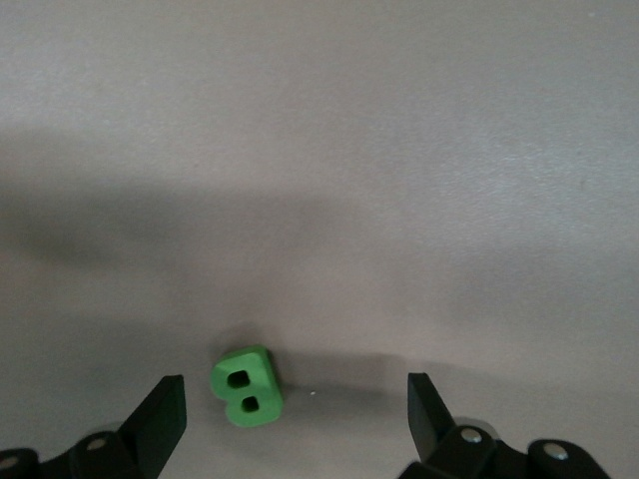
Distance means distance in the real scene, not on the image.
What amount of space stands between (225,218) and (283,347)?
6.1cm

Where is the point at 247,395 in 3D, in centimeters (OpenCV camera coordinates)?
(-3.1, 6.4, 16.0)

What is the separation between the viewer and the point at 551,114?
15.2 centimetres

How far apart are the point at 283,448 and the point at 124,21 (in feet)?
0.63

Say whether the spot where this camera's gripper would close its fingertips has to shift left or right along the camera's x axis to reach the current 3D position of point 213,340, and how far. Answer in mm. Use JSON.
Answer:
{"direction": "left", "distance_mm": 36}

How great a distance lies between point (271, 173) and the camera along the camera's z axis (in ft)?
0.52

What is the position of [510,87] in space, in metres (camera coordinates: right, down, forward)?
(0.075, -0.061, 0.152)

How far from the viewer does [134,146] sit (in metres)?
0.16

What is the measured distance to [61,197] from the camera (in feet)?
0.54

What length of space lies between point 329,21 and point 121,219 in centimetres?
11.8

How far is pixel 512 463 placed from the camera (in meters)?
0.10

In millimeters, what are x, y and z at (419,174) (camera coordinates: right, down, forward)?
(40, -27, 156)

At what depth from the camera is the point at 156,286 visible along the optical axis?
166 mm

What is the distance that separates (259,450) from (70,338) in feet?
0.32

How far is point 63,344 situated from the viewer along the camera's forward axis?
17.0cm

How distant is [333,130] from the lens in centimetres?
15.6

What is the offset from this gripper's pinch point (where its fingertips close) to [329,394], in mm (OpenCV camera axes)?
(14, 7, 4)

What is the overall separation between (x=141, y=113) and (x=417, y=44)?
4.53 inches

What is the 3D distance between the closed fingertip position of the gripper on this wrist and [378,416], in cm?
4.0

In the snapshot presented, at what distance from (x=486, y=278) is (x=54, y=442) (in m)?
0.21

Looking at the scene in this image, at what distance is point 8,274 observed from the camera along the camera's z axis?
16.8cm

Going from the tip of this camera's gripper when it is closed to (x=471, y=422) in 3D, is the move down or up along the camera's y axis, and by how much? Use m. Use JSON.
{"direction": "down", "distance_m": 0.019}
